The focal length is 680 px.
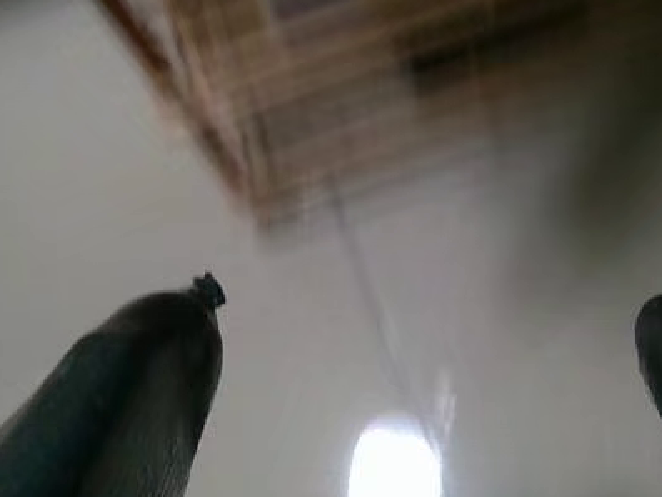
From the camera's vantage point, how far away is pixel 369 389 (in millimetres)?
776

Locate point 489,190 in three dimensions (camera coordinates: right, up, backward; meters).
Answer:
(0.201, 0.073, -0.846)

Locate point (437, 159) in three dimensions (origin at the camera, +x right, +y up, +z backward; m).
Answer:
(0.138, 0.115, -0.867)

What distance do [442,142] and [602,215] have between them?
8.72 inches

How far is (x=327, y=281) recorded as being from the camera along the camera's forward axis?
2.782 feet

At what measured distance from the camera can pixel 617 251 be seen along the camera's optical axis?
0.810m

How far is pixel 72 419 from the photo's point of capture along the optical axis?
0.066 metres

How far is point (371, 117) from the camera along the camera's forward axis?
0.856m

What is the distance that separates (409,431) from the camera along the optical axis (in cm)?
74.1

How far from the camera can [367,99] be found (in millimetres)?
823

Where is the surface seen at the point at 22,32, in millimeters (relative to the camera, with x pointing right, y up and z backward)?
(-508, 358, -1159)

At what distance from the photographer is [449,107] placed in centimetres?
86.9

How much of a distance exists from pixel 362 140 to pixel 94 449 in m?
0.818

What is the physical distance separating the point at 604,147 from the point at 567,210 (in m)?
0.099

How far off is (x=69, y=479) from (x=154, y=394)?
0.016 meters

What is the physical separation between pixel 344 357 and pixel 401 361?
6.8cm

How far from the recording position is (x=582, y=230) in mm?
820

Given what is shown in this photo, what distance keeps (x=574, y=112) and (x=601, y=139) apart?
0.159 ft
